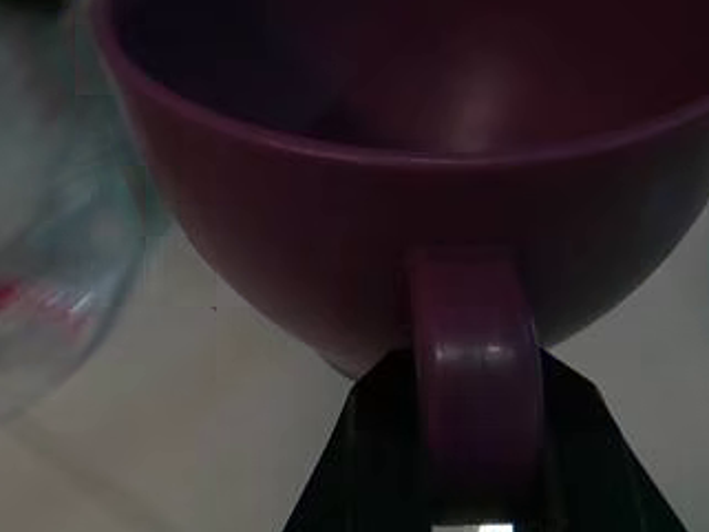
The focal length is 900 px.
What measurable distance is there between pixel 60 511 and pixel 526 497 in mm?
815

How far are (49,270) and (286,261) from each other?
79.2 centimetres

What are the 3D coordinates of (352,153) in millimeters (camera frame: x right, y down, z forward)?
(0, -11, 84)

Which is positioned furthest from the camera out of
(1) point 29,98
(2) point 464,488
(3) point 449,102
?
(1) point 29,98

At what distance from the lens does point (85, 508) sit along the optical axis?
82.1 cm

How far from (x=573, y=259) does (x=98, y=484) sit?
802mm

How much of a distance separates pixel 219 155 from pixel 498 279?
0.031 m

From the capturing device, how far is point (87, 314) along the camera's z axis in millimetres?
866

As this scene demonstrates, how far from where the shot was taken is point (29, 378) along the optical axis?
86.0 centimetres

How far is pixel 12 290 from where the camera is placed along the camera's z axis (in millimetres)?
818

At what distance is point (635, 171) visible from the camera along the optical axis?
90 mm

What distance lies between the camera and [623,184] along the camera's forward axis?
0.091 meters

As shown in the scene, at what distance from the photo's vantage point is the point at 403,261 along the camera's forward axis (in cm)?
9.5

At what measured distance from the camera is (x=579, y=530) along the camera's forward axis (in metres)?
0.077

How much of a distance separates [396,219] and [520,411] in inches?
0.88

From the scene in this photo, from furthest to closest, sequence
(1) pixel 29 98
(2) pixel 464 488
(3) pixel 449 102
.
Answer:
(1) pixel 29 98, (3) pixel 449 102, (2) pixel 464 488

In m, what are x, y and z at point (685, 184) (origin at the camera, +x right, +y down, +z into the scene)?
(0.036, -0.009, 0.098)

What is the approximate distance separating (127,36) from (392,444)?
73mm

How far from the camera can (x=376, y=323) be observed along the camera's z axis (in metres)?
0.106

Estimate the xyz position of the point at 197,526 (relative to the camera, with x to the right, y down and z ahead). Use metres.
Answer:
(-0.139, 0.231, 0.802)

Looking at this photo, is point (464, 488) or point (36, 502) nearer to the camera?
point (464, 488)

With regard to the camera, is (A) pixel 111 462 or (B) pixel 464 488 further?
(A) pixel 111 462

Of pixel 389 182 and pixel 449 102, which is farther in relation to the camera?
pixel 449 102
